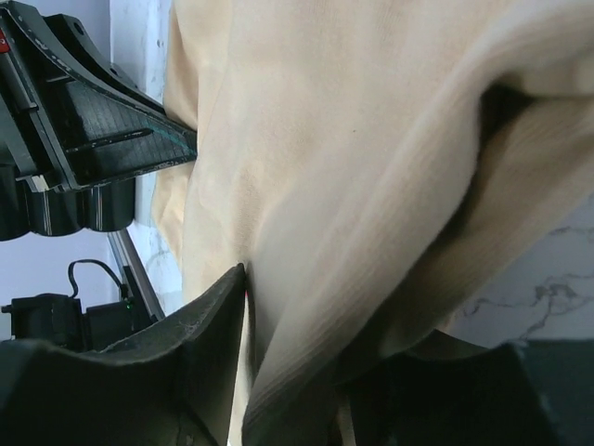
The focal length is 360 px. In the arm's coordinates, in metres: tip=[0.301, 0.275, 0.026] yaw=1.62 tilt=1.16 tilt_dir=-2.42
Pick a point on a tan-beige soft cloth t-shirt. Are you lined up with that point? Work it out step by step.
Tan-beige soft cloth t-shirt: at (335, 111)
Where the gripper would land, going straight down: (290, 274)
Offset right in the image ≈ 0.032 m
Offset up in the image ≈ 0.059 m
Image right, in the arm's axes = (cos(yaw), sin(yaw)) = (cos(1.62), sin(1.62)) = (-0.049, 0.999)
Image up, in the arm's axes = (-sin(yaw), cos(yaw)) = (-0.999, -0.049)
Move = offset right × image right + offset up × image up = 0.032 × (-0.049, 0.999) + 0.059 × (-0.999, -0.049) = (-0.061, 0.029) m
Goal = tip + move = (0.301, 0.275) + (-0.061, 0.029) = (0.240, 0.304) m
Length of the move = √((-0.061)² + 0.029²) = 0.068 m
Lined up (within 0.02 m)? 0.068 ≥ 0.02, so no
